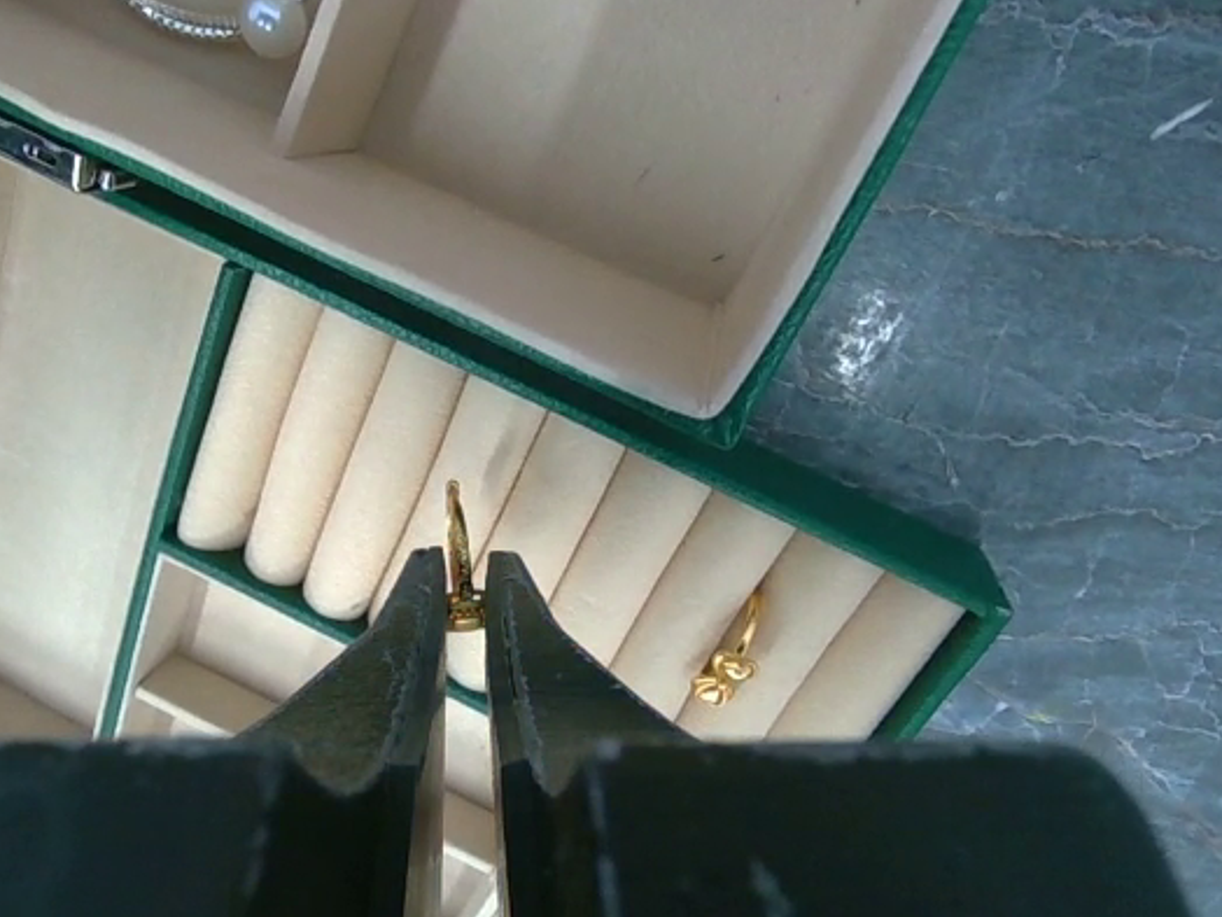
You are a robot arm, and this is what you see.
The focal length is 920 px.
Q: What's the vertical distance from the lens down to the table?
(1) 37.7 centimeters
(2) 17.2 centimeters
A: (2) 17.2 centimeters
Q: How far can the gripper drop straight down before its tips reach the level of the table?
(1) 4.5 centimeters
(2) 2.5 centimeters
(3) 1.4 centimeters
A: (1) 4.5 centimeters
